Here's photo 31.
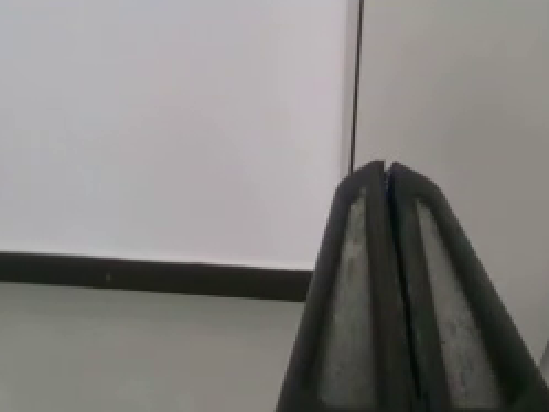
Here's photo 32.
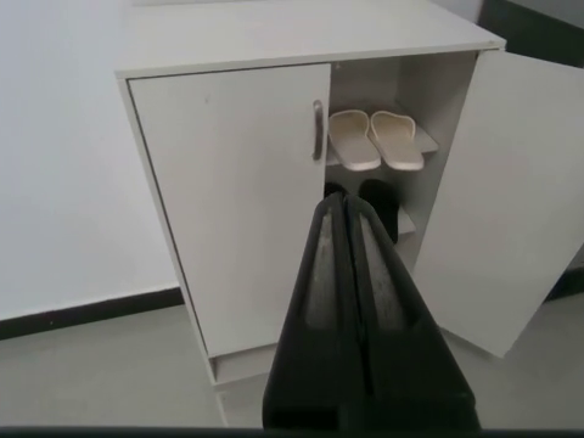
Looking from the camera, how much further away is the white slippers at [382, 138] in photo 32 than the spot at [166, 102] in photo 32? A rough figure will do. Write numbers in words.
twenty-three centimetres

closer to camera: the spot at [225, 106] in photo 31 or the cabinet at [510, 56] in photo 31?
the cabinet at [510, 56] in photo 31

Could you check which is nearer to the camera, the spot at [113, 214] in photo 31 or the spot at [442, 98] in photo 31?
the spot at [442, 98] in photo 31

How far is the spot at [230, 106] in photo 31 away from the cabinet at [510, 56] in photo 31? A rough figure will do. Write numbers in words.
forty-eight centimetres

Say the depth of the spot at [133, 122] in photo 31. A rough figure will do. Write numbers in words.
one hundred four centimetres

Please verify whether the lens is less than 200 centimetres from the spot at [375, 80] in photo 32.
yes

